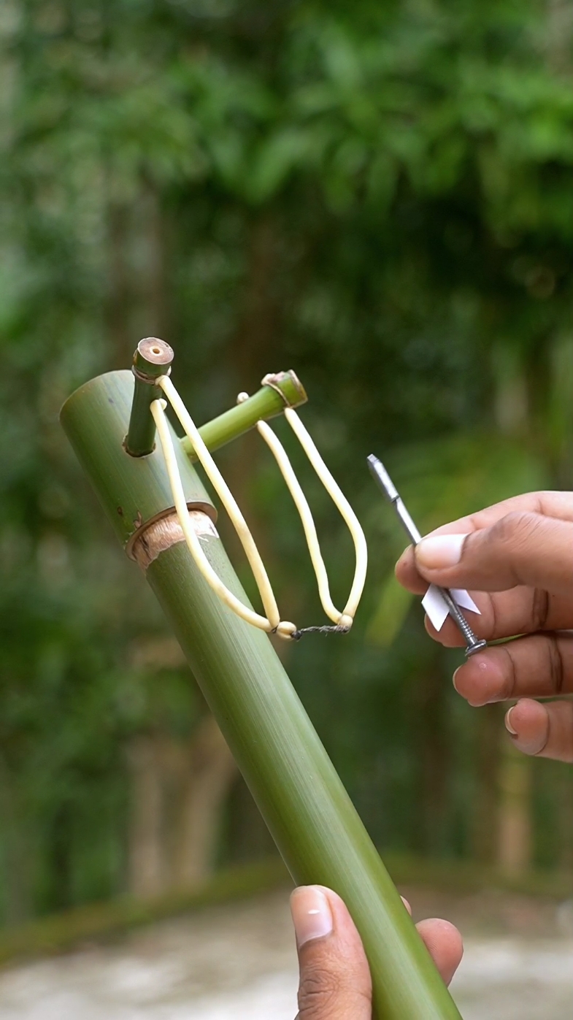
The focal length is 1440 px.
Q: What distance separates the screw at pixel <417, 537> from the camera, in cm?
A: 40.7 centimeters
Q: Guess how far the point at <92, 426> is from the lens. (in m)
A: 0.390 meters
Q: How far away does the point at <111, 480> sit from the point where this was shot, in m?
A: 0.388 meters
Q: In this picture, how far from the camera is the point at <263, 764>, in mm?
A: 370 millimeters
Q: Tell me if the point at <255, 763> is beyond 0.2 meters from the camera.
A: Yes
